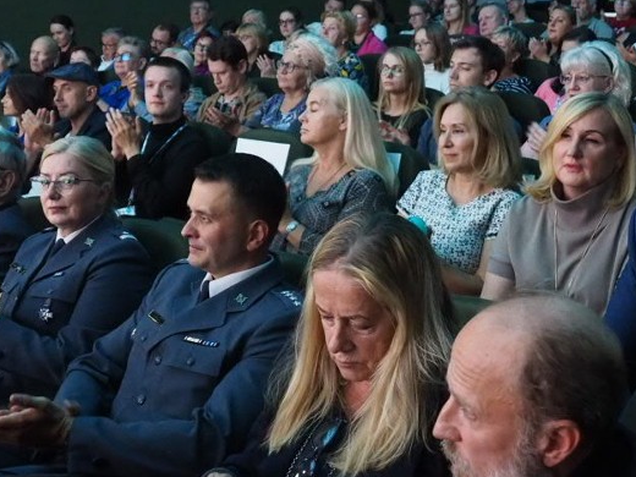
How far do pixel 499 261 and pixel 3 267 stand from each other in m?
1.46

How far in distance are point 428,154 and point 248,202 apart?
238cm

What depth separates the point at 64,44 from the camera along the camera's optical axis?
10015 mm

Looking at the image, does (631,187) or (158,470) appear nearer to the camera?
(158,470)

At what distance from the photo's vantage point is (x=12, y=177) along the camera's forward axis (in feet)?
11.8

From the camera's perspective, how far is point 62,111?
5.33m

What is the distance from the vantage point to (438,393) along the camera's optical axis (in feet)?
6.49

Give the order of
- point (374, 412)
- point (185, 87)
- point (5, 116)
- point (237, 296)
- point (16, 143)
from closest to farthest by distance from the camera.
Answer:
point (374, 412), point (237, 296), point (16, 143), point (185, 87), point (5, 116)

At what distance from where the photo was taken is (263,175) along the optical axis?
265 centimetres

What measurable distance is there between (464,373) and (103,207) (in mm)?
1986

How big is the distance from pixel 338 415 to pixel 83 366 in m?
0.82

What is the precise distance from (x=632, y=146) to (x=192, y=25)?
890 cm

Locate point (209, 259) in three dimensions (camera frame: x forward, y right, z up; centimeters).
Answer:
(256, -24, -5)

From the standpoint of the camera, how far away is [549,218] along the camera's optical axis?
2.99 meters

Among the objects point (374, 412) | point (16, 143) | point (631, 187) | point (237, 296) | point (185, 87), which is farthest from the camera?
point (185, 87)

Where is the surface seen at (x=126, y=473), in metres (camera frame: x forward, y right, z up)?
(2.23, -0.37, -0.46)

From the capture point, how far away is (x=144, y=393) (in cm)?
247

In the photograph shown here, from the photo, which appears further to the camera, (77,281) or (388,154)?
(388,154)

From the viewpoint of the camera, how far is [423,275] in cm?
208

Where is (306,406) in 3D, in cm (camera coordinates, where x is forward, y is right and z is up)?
(212, -2, -31)

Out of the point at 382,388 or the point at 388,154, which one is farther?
the point at 388,154

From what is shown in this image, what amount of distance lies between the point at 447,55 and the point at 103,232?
4.22 metres

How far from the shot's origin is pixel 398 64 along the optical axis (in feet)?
17.6
